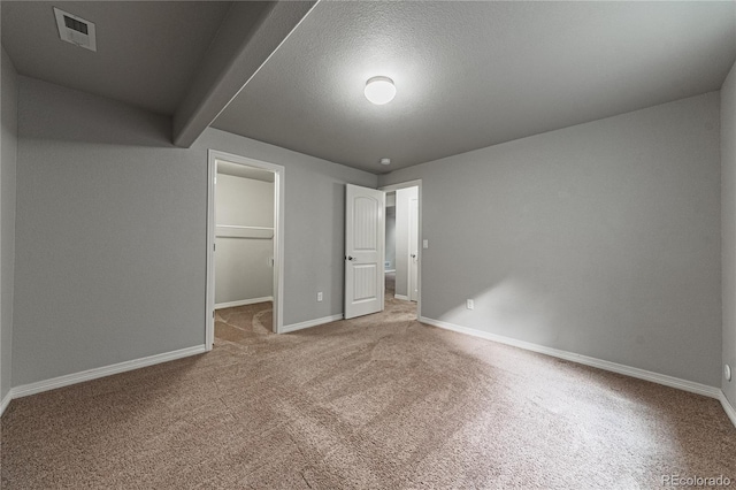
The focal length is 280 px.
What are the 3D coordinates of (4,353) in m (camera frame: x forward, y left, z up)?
(1.89, 2.49, -0.74)

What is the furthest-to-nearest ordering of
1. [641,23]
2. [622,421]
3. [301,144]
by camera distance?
[301,144]
[622,421]
[641,23]

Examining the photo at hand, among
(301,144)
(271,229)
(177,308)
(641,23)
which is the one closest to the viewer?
(641,23)

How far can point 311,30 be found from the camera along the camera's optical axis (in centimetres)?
160

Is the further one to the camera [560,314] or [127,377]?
[560,314]

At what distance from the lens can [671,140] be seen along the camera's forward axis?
2.32m

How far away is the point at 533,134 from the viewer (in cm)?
305

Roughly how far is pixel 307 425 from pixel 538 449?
1348 millimetres

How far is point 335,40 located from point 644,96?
2.51 meters

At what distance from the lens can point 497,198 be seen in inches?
133

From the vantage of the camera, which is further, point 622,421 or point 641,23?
point 622,421

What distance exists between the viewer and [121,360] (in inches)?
95.2

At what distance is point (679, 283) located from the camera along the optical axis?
7.46 feet

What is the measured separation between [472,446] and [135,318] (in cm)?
289

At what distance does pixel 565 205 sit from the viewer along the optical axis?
2873 millimetres

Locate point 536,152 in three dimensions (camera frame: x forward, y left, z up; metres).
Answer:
(3.07, -1.88, 1.03)

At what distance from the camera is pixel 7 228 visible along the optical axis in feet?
6.19

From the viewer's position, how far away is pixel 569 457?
1491 mm

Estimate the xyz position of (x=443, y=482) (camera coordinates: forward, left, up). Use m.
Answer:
(1.31, -0.36, -1.13)

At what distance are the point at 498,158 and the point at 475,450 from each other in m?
3.04

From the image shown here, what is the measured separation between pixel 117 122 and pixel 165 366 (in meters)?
2.22

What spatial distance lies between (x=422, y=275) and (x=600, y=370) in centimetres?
220

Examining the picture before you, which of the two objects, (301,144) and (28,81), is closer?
(28,81)
